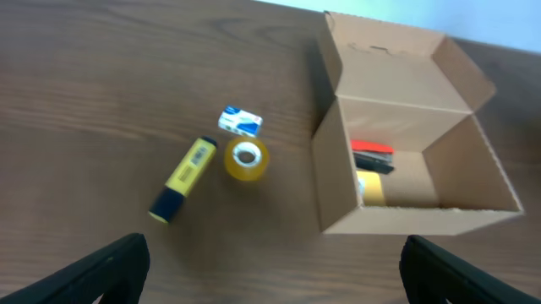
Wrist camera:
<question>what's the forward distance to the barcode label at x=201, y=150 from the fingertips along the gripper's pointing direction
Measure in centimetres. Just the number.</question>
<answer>23.5</answer>
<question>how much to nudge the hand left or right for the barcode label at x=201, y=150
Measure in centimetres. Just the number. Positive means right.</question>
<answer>-8.8</answer>
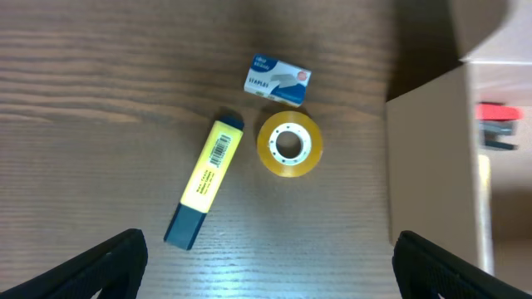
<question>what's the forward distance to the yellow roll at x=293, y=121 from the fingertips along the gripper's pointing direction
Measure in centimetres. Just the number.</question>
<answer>14.3</answer>
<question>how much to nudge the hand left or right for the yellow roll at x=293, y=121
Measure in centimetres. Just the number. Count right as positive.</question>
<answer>+2.1</answer>
